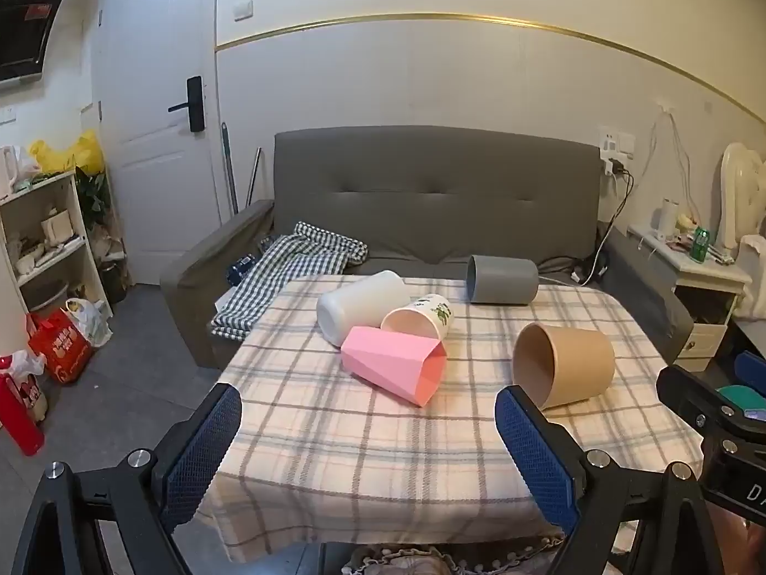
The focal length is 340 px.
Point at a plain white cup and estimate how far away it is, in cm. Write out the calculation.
Location: (361, 303)
Endpoints: (319, 326), (403, 282)
Size in pixels = sqrt((403 - 319)^2 + (326 - 282)^2) = 95 px
Real size: about 11.7 cm
Distance = focal length * real size / size in pixels = 340 * 11.7 / 95 = 41.9 cm
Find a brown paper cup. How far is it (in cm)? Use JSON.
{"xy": [567, 367], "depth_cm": 26.6}
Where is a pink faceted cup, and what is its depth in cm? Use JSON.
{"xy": [394, 364], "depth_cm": 31.6}
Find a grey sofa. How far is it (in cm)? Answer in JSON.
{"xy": [435, 204], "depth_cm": 107.1}
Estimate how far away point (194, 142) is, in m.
1.272
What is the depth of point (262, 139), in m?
1.213
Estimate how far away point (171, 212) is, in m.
1.472
